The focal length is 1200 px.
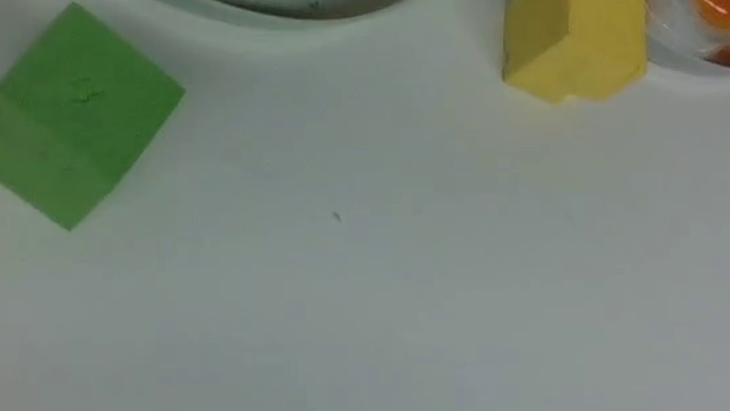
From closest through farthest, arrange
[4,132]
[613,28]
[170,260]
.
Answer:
[4,132] → [170,260] → [613,28]

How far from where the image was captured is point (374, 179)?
37.4cm

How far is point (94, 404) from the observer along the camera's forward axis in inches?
11.80

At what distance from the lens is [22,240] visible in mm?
304

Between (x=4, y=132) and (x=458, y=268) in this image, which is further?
(x=458, y=268)

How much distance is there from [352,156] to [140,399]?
0.350 feet

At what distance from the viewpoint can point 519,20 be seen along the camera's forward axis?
1.388 feet

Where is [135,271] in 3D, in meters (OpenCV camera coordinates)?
(-0.061, 0.017, 0.318)

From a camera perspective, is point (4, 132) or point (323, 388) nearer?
point (4, 132)

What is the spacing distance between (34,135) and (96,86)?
0.020 metres

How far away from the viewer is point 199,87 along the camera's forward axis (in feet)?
1.148

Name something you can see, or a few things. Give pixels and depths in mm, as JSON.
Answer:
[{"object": "green cube", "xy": [71, 114], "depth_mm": 285}]

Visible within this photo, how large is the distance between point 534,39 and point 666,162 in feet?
0.275

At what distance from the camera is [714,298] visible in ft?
1.460

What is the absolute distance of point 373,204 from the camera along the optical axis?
1.216 feet

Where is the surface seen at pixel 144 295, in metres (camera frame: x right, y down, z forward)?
(-0.058, 0.024, 0.317)

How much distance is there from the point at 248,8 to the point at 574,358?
0.154m

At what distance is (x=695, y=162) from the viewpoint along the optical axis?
0.467m
